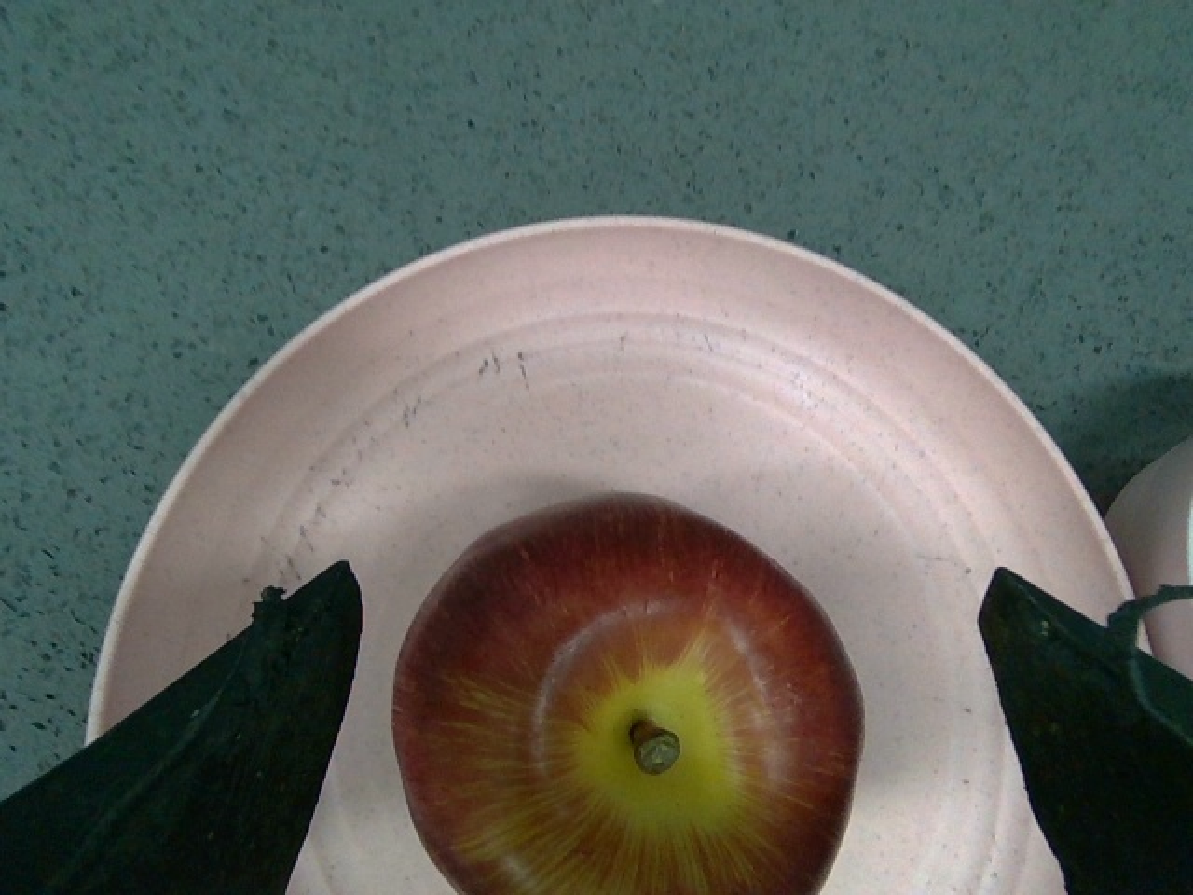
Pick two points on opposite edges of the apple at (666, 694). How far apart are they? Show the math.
True span ≈ 7.2 cm
Edges: (394, 694), (860, 694)
Span in the image = 860 - 394 = 466 px
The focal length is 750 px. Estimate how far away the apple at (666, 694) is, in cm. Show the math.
Depth = focal length · true span / span in the image = 750 · 7.2 / 466 = 11.6 cm
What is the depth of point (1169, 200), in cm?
24.8
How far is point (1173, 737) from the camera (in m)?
0.071
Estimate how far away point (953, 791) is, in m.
0.179
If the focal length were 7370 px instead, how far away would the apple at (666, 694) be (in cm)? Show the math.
Depth = focal length · true span / span in the image = 7370 · 7.2 / 466 = 113.9 cm
